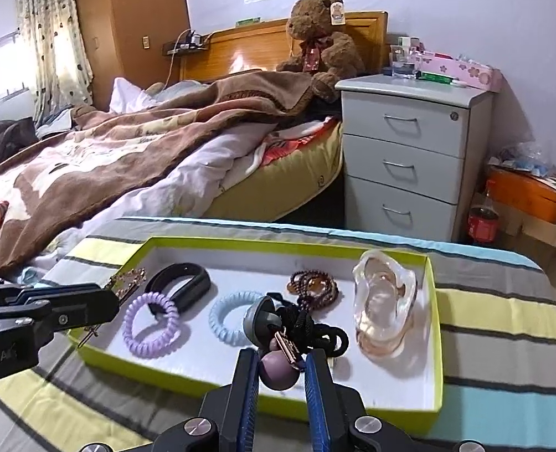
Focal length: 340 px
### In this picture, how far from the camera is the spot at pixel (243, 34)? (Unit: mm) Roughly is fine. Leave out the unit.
1645

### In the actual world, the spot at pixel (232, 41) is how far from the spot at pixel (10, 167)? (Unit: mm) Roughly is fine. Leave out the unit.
1391

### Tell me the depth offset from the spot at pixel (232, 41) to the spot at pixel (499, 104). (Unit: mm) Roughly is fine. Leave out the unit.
-714

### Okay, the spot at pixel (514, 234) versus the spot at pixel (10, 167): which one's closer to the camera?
spot at pixel (514, 234)

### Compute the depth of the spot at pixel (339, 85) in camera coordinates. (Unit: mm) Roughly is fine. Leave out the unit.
943

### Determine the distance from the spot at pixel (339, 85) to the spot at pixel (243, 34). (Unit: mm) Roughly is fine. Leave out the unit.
1008

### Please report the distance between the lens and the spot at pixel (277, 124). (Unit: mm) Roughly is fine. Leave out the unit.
1038

